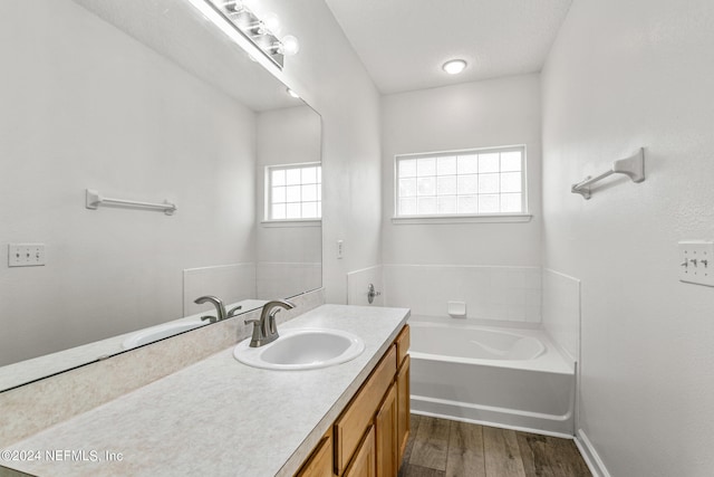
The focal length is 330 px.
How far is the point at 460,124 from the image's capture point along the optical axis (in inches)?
123

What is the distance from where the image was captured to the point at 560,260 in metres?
2.35

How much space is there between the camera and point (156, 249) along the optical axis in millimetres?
964

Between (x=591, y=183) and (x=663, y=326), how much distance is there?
788mm

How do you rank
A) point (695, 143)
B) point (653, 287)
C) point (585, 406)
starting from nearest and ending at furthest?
1. point (695, 143)
2. point (653, 287)
3. point (585, 406)

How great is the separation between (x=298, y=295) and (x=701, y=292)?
152cm

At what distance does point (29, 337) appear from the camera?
0.69 metres

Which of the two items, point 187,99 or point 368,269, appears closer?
point 187,99

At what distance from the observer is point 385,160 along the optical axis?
3.36 m

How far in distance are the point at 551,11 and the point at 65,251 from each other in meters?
2.82

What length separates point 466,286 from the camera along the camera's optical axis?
308 centimetres

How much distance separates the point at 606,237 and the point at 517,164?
162 cm

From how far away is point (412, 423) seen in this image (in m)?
2.21

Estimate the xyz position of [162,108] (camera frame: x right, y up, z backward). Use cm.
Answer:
(-58, 39, -98)

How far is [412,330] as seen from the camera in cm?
308

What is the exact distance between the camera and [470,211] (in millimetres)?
3156

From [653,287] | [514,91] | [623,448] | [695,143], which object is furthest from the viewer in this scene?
[514,91]

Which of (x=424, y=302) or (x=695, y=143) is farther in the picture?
(x=424, y=302)

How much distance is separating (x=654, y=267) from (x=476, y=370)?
1313 mm

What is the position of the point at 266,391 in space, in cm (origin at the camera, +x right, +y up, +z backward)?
(-23, -39, -84)

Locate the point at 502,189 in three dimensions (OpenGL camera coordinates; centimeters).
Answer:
(136, 46, -308)

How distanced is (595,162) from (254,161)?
172 centimetres

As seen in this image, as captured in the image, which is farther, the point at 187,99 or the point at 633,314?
the point at 633,314
